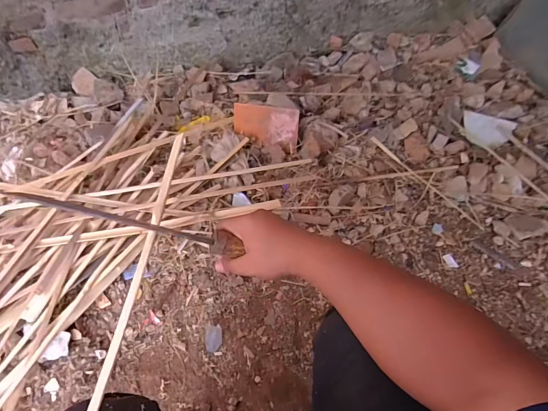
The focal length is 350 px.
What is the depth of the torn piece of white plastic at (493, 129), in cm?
111.3
